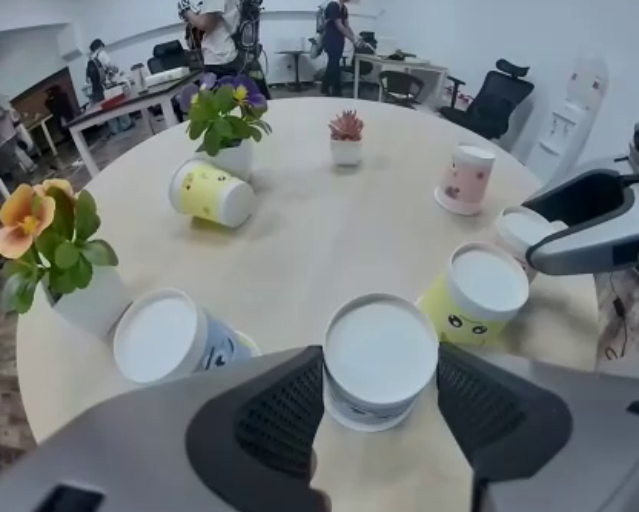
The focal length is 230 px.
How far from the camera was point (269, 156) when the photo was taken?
1.338ft

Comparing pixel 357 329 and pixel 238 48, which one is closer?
pixel 357 329

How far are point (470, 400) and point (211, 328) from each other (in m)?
0.127

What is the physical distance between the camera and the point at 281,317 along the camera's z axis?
20.3 centimetres

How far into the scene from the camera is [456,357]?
74mm

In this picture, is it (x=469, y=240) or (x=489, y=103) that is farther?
(x=489, y=103)

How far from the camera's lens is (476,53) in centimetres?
164.9

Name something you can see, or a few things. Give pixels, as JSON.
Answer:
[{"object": "person", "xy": [215, 2]}]

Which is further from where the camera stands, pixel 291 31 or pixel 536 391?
pixel 291 31

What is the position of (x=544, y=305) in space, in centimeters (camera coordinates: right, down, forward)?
(22.5, 5.8, 16.7)

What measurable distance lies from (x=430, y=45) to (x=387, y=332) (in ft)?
12.934

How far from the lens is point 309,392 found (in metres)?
0.088

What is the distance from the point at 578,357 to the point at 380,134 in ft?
1.683

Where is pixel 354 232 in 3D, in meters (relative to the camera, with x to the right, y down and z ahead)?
(0.039, -0.026, 0.261)

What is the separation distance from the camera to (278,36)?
318.7cm

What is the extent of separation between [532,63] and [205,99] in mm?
2735

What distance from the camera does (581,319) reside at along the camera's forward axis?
0.145 meters

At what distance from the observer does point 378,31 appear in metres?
3.176
